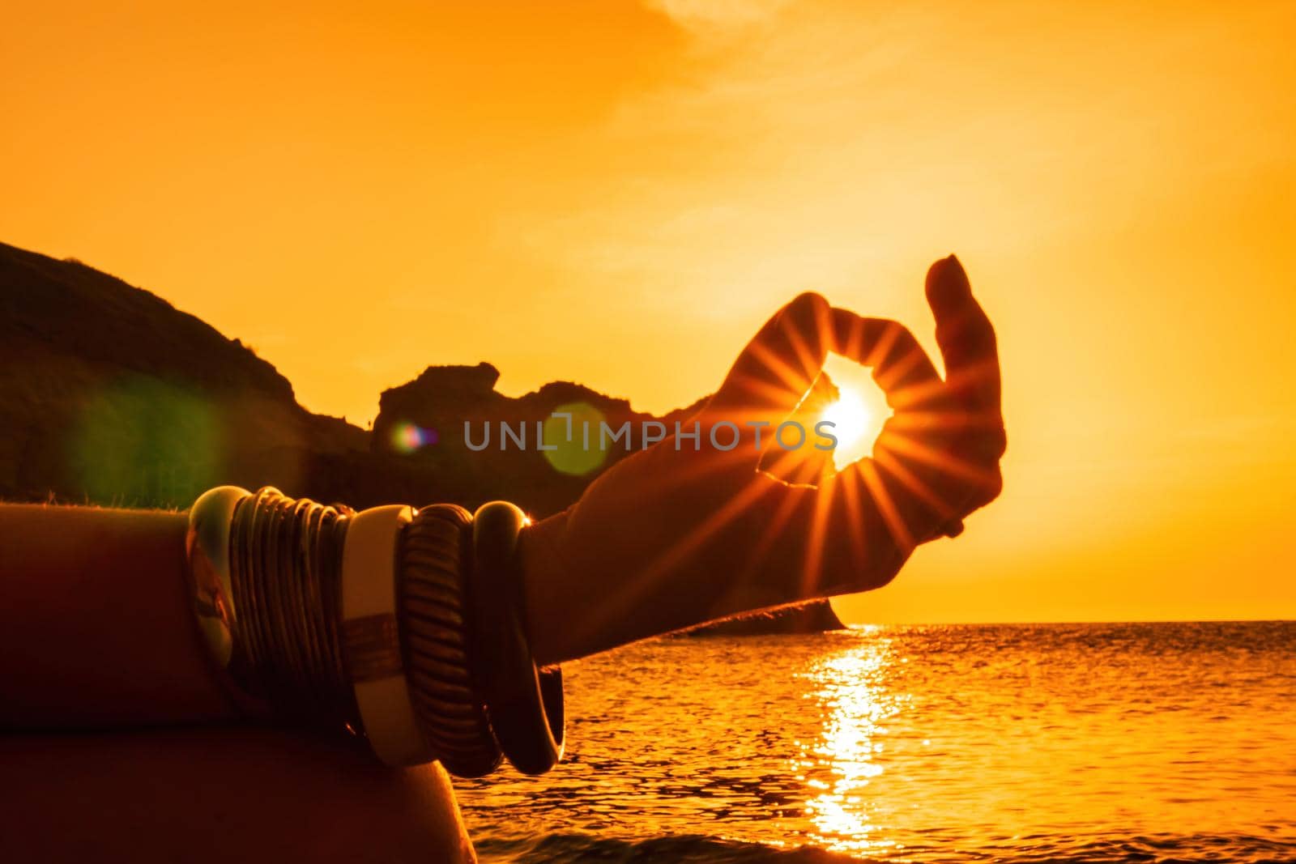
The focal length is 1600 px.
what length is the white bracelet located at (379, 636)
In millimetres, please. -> 76mm.
